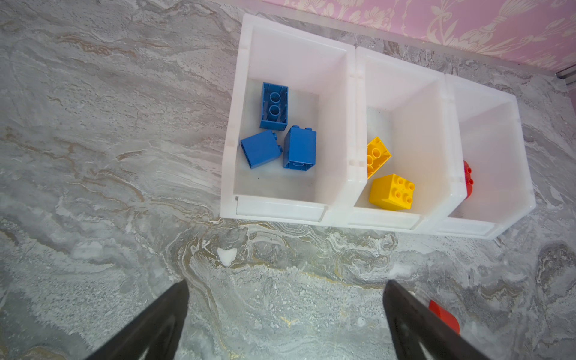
Depth check: is the spot at pixel [514, 239] in front of the spot at pixel [96, 228] from the camera's point of view?
a. Yes
b. No

b

How far away does the containers at pixel [352, 130] sit from the point where this was shot?
a. 10.1 cm
b. 19.7 cm

b

Is the spot at pixel [155, 306] nearer to the camera than the spot at pixel [150, 187], or the other way round?
a. the spot at pixel [150, 187]
b. the spot at pixel [155, 306]

b

What depth would a depth sensor at the camera report for the spot at pixel [210, 346]?
a. 20.3 cm
b. 31.1 cm

a

i need the depth for the spot at pixel [435, 121]
a. 201.6 cm
b. 23.9 cm
c. 48.6 cm
d. 99.0 cm

b

